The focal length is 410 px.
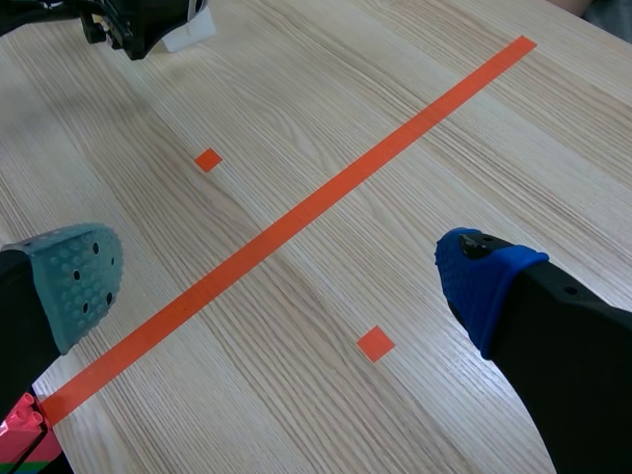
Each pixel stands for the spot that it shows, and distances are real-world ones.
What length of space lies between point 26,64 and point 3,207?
0.190 metres

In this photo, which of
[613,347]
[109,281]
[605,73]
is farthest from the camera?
[605,73]

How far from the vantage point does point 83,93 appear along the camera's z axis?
0.422 meters

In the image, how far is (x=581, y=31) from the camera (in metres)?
0.410

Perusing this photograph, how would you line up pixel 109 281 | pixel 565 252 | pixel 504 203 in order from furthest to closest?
pixel 504 203 → pixel 565 252 → pixel 109 281

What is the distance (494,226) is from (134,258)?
0.965 feet

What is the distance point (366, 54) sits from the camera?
417mm

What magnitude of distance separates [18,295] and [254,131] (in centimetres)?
32.3

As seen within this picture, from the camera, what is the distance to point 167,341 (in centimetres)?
30.3

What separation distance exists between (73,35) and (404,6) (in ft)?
1.254

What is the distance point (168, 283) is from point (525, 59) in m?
0.398

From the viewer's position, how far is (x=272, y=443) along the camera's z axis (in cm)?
26.9

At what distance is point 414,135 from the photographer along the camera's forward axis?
1.210ft

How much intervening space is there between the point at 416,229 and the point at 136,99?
0.309m

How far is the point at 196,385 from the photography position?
28.8cm

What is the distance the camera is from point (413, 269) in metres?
0.314

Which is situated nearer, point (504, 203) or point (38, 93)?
point (504, 203)

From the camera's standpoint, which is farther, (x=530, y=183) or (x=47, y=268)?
(x=530, y=183)

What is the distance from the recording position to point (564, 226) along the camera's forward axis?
1.052 ft

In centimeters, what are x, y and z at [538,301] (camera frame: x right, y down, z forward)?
(4.3, 1.3, 7.8)

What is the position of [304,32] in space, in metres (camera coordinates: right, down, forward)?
(-0.013, -0.223, 0.438)

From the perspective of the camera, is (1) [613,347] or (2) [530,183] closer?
(1) [613,347]

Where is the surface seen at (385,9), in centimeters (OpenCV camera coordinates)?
(7.7, -25.3, 44.5)
